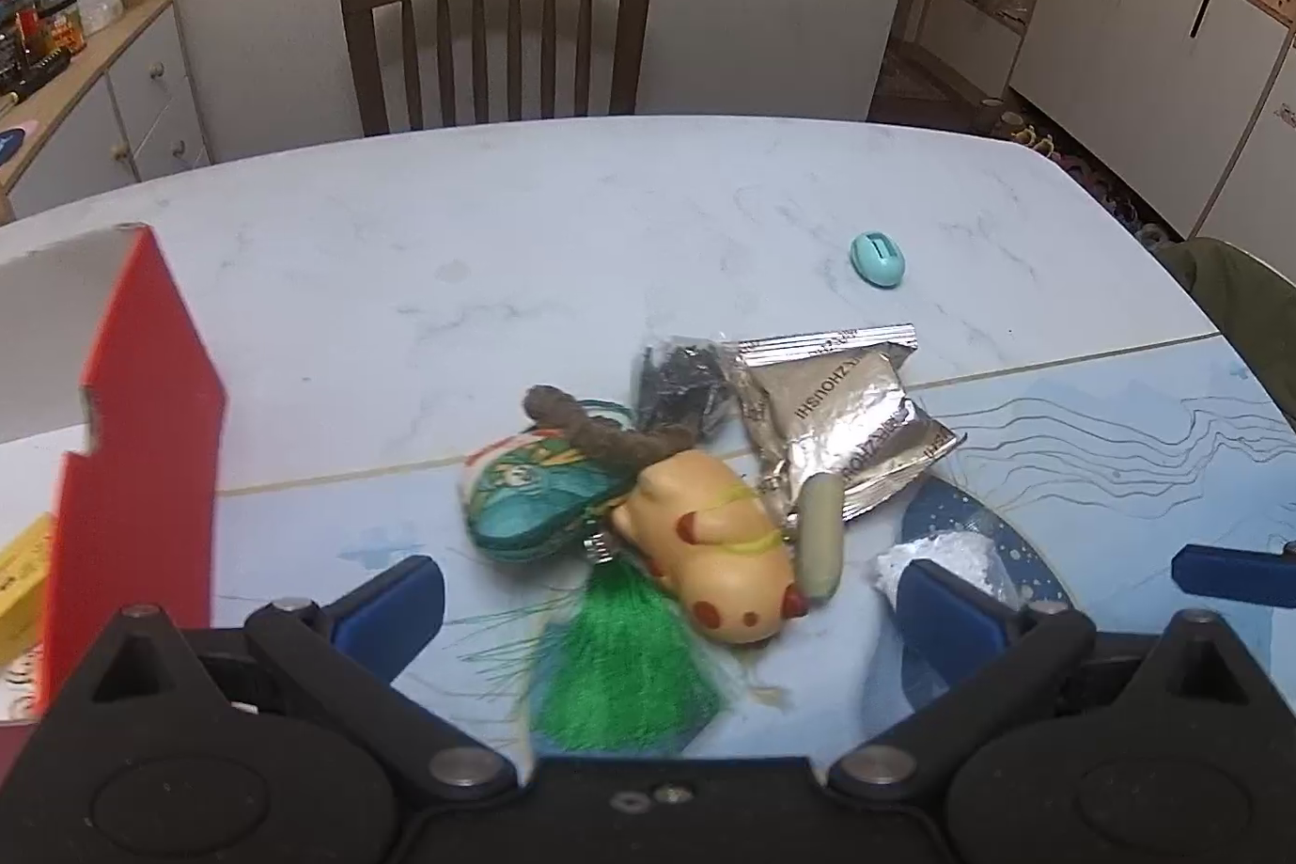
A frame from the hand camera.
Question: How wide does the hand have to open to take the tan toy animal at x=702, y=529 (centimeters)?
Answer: 4.5 centimeters

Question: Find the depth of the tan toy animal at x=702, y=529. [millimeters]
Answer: 239 millimeters

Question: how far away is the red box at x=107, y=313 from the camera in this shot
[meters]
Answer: 0.189 meters

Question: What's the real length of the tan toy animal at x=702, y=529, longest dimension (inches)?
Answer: 2.9 inches

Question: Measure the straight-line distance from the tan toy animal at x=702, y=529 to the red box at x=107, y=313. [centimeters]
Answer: 23.2 centimeters

